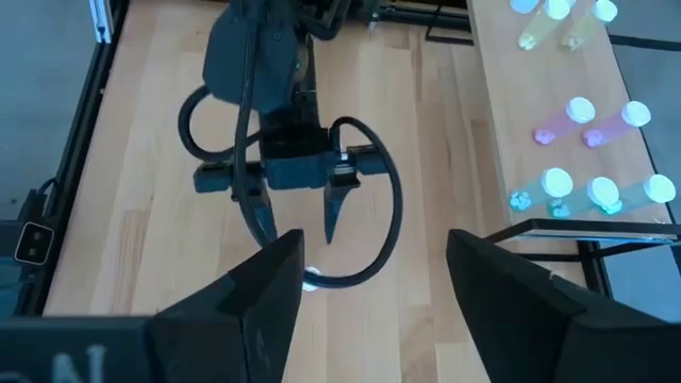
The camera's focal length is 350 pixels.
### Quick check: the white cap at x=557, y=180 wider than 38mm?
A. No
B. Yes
A.

